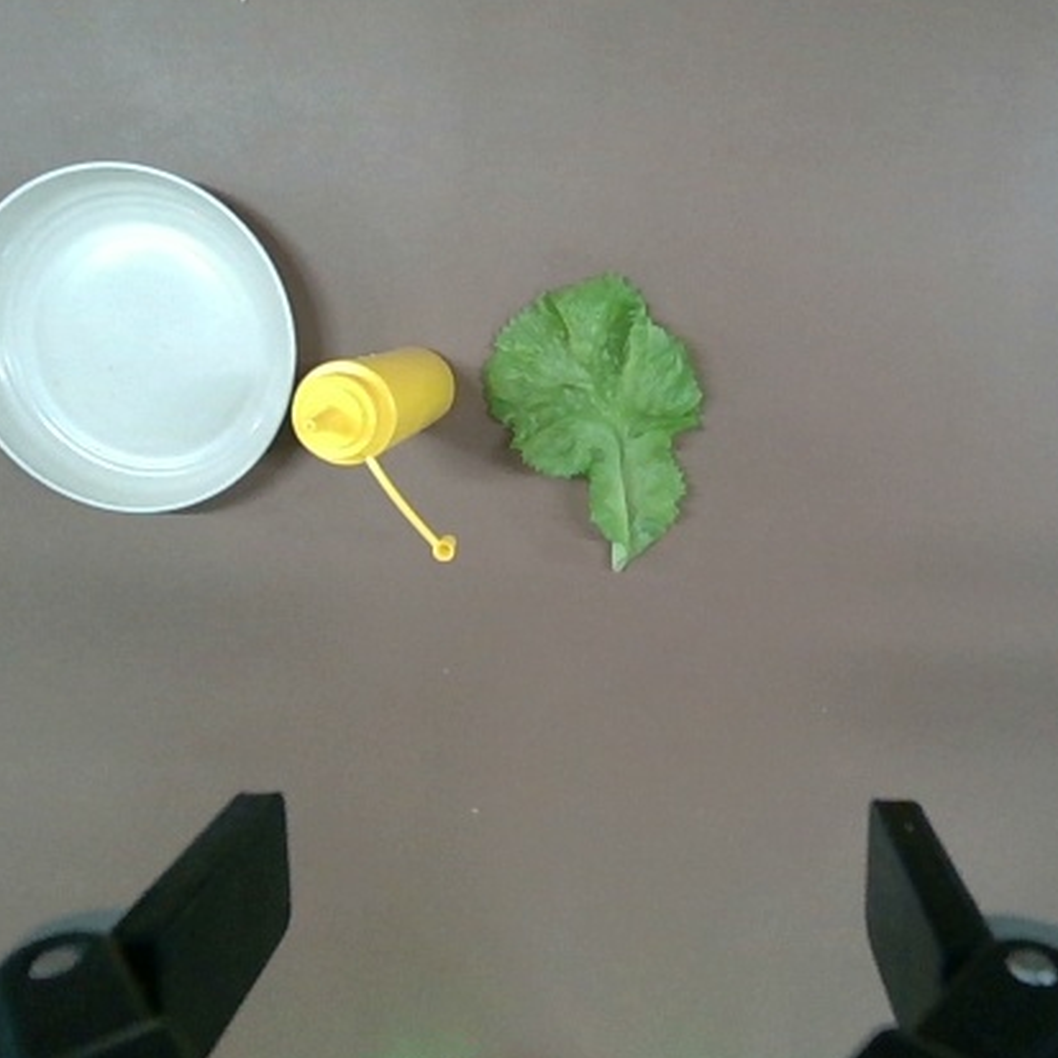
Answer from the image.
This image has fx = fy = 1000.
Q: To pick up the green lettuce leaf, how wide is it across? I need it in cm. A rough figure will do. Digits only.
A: 14
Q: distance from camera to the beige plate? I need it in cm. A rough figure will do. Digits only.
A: 58
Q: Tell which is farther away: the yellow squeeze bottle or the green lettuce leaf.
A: green lettuce leaf
